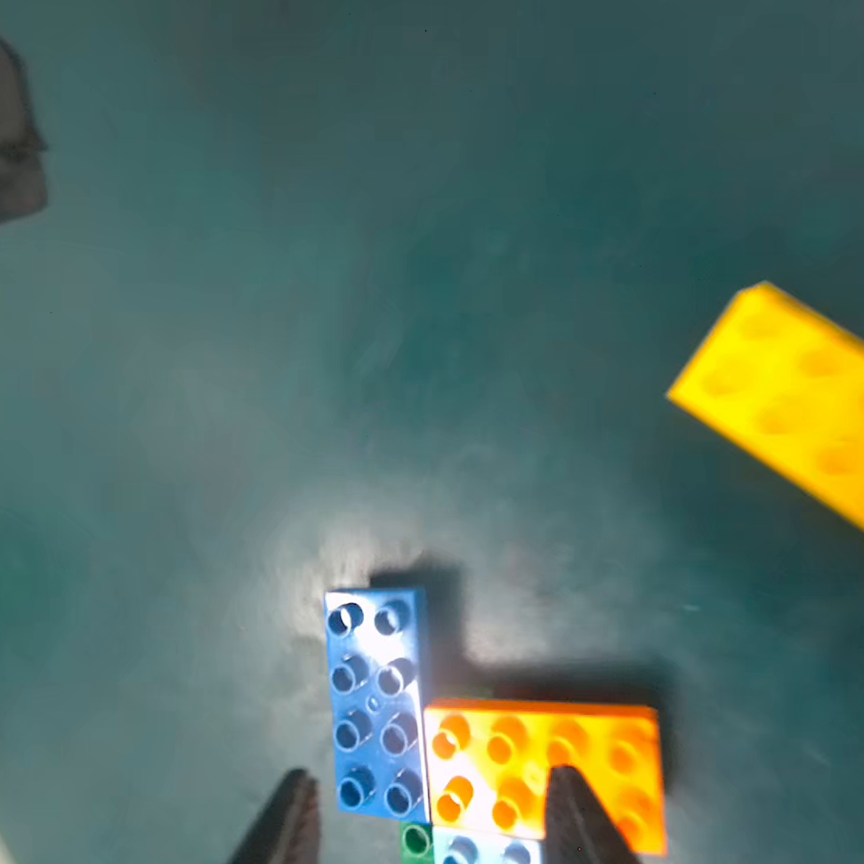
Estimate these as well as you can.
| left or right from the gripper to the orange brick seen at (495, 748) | right |
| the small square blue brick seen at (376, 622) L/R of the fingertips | left |
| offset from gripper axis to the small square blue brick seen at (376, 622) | 1 centimeter left, then 4 centimeters down |
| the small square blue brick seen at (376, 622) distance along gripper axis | 9 centimeters |
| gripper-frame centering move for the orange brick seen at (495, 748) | 2 centimeters right and 6 centimeters down |
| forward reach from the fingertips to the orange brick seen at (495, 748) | 6 centimeters |
